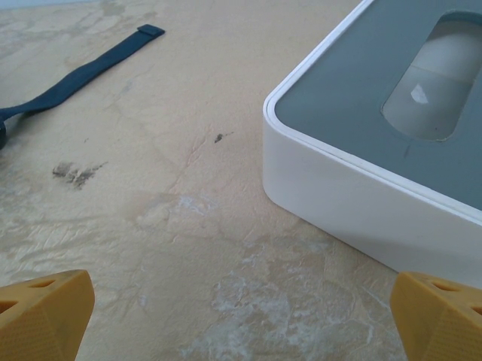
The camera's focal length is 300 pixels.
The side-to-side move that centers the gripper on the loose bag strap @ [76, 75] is 15 centimetres to the left.
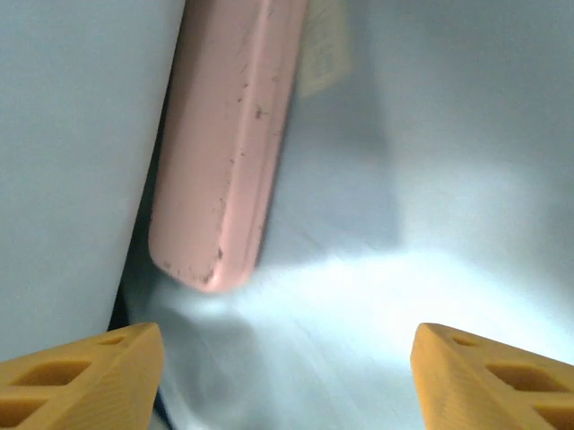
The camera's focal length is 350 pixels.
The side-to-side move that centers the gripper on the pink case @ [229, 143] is 3 centimetres to the left.
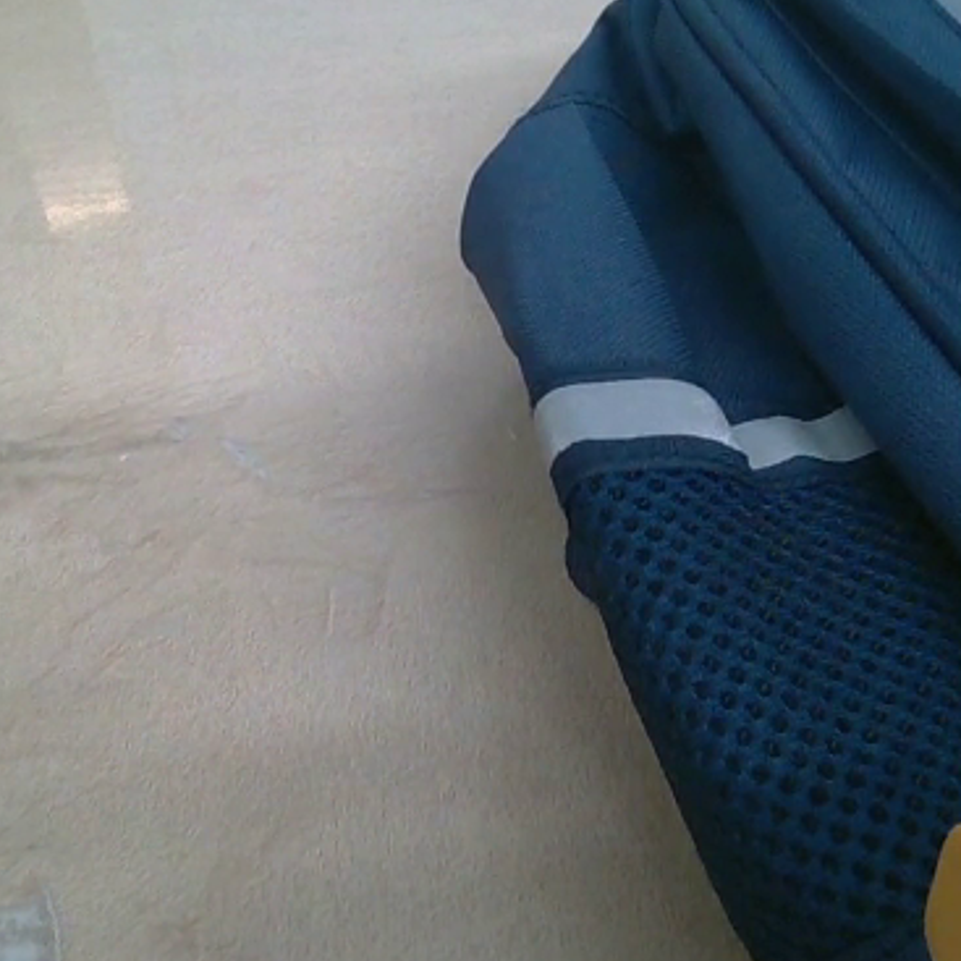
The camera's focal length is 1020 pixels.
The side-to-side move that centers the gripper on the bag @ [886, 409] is 6 centimetres to the right.
